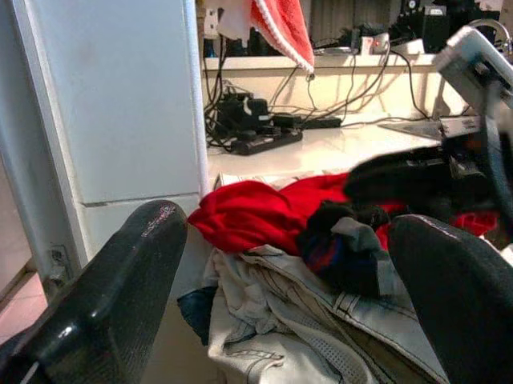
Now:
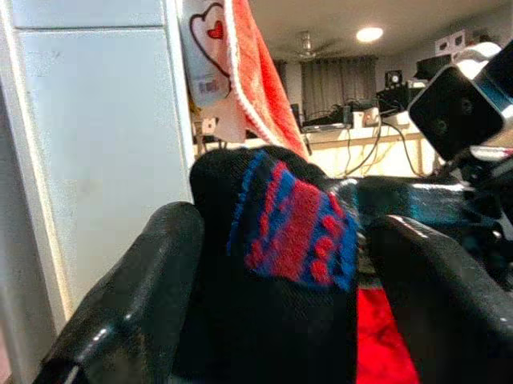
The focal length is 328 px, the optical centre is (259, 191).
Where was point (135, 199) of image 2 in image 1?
[136, 72]
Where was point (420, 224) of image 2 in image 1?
on the gripper
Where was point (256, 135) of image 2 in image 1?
[261, 30]
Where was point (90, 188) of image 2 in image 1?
[91, 54]
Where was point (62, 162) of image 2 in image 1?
[59, 21]
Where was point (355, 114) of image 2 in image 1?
[364, 39]
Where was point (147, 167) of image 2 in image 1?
[150, 39]
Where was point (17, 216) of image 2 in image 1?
[15, 75]
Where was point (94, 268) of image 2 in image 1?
[95, 139]
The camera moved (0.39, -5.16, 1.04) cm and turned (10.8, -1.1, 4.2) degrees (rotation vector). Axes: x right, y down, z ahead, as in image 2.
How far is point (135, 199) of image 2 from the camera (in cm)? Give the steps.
Same point in image 1: (136, 72)
Lens distortion: small
Without the rotation = (136, 72) rotated by (-10.8, 1.1, -4.2) degrees = (143, 147)
Shift in y = 147 − 199 = -52 px
Pixels from centre = 147 − 191 = -44 px
Depth = (focal length × move down − pixels from centre × move ahead) ÷ shift = (328 × (-5.16) − (-44) × 1.04) ÷ (-52) = (-1692.48 − (-45.76)) ÷ (-52) = -1646.72 ÷ (-52) = 31.7 cm
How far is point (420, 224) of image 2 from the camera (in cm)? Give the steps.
Same point in image 1: it moves with the camera, so can't triangulate
Depth by eye ≈ 9.1 cm
